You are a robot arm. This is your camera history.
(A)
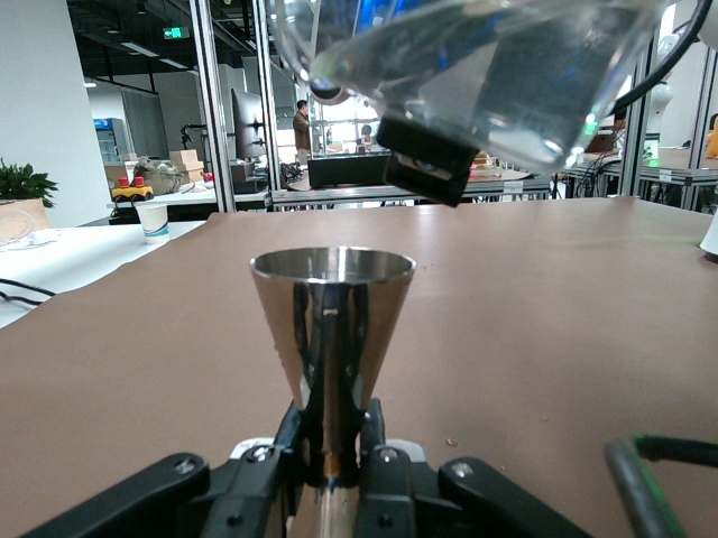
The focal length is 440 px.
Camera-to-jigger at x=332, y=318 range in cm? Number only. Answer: 10
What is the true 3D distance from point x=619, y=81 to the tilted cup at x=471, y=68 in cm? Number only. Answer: 5
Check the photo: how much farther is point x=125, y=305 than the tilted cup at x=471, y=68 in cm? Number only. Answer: 41
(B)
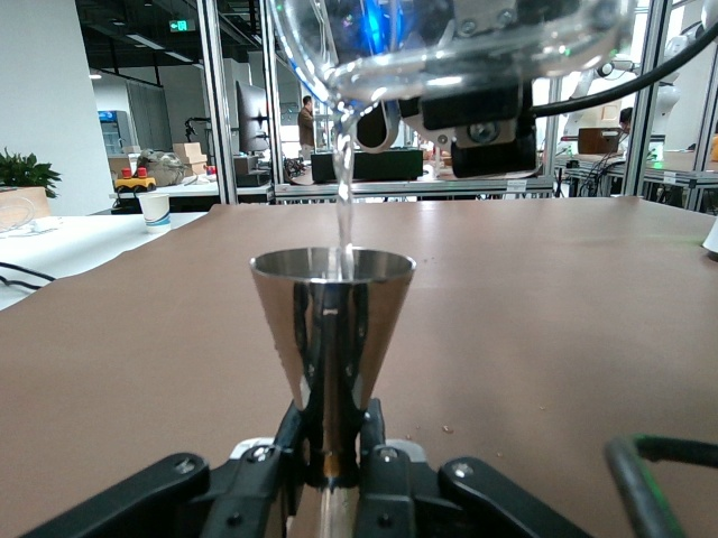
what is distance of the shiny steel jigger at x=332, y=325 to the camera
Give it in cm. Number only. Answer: 10
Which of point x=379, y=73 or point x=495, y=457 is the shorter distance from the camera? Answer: point x=379, y=73
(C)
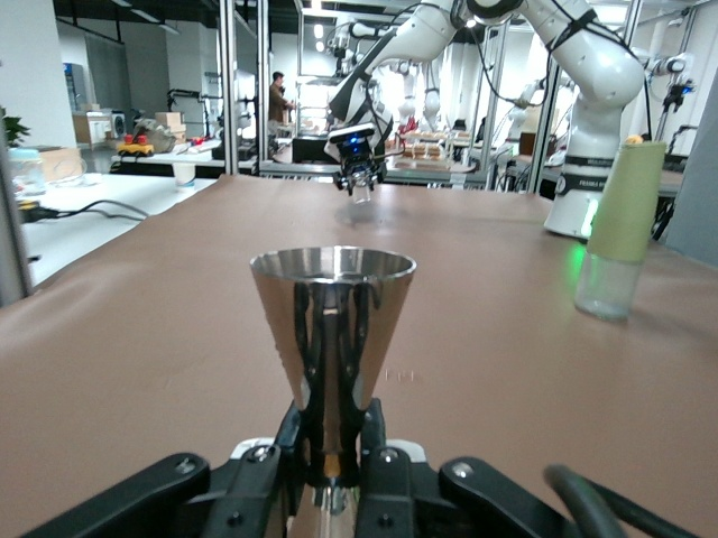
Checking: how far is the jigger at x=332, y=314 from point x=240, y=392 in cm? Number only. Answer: 33
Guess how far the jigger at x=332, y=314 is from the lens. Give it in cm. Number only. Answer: 10
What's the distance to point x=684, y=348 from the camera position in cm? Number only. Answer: 53
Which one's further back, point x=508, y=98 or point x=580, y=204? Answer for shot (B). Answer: point x=580, y=204
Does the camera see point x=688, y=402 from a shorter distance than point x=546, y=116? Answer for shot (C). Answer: Yep.
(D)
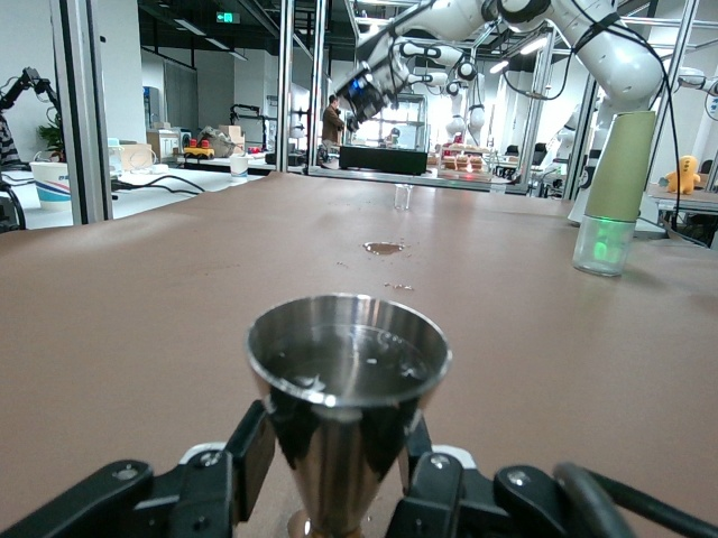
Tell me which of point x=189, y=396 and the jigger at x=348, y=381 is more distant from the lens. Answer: point x=189, y=396
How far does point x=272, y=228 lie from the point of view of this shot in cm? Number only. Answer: 78
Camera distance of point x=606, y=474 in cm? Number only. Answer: 24
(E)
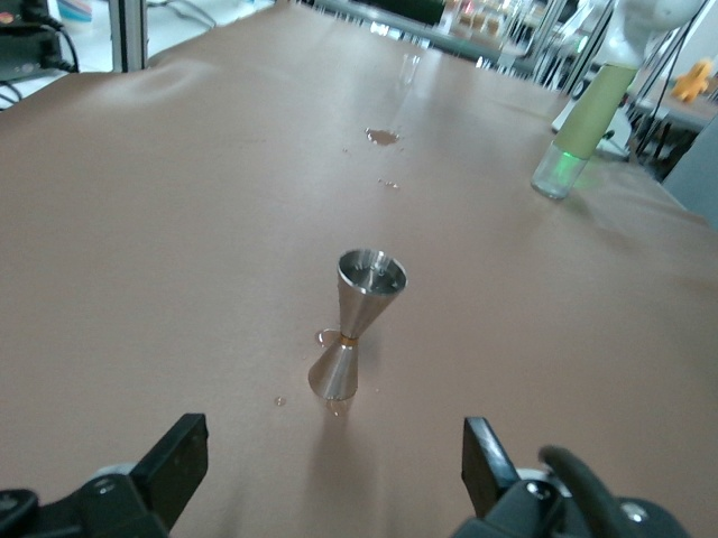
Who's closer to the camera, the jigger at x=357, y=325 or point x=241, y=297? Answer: jigger at x=357, y=325
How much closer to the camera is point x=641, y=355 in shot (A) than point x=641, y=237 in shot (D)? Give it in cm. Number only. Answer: 63
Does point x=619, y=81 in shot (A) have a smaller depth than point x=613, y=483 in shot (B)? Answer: Yep.
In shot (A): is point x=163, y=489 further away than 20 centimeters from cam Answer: Nope.
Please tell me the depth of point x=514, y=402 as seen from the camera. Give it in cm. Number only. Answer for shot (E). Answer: 39
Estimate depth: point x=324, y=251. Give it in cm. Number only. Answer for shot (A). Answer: 14
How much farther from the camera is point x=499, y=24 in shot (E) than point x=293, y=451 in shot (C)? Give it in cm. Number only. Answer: 233
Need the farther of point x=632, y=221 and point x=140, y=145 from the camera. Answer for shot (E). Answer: point x=632, y=221
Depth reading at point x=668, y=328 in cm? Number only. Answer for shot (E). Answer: 56
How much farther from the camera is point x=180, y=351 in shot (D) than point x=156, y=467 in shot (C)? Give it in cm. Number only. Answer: 22
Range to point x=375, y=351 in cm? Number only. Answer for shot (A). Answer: 11
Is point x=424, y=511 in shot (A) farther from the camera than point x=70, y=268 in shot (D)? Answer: Nope.
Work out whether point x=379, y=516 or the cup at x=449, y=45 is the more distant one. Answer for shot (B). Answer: cup at x=449, y=45
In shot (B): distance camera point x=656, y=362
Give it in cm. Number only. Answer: 36
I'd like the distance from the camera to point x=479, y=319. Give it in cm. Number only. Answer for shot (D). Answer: 44
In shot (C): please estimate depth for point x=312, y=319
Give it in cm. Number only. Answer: 10
